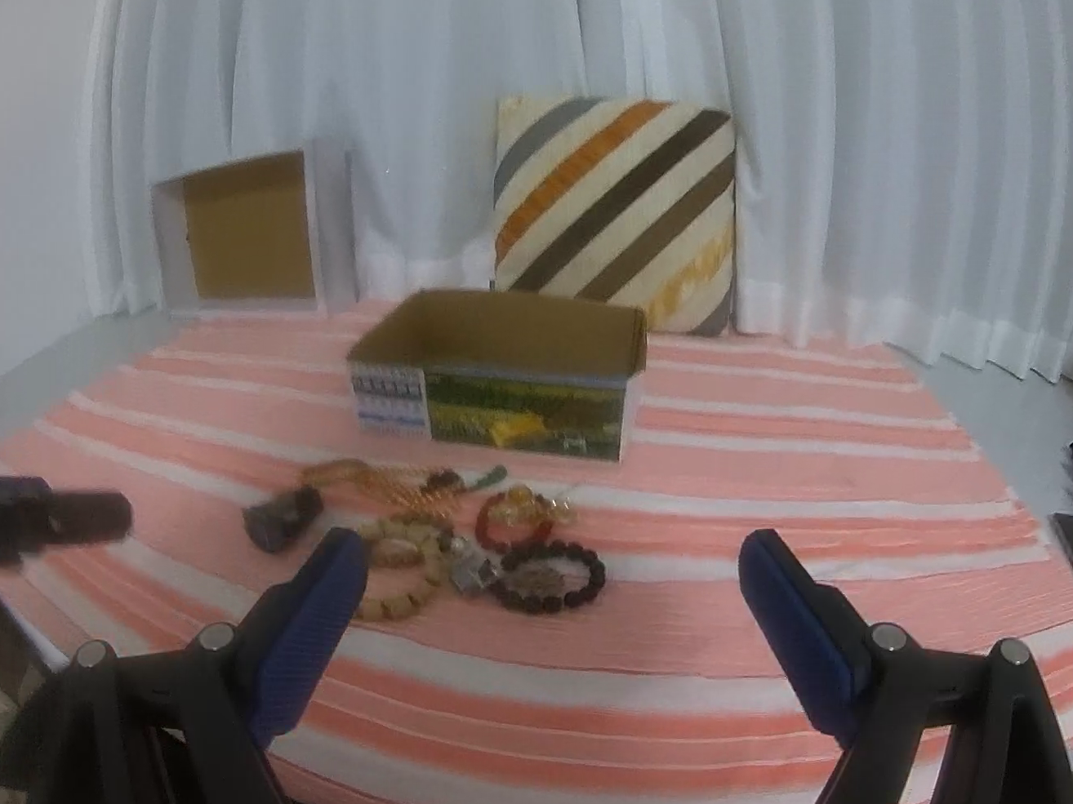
What gripper opening do I need for the jewelry @ (534, 551)?
a: 276 mm
b: 74 mm
c: 38 mm
d: 142 mm
Answer:
b: 74 mm
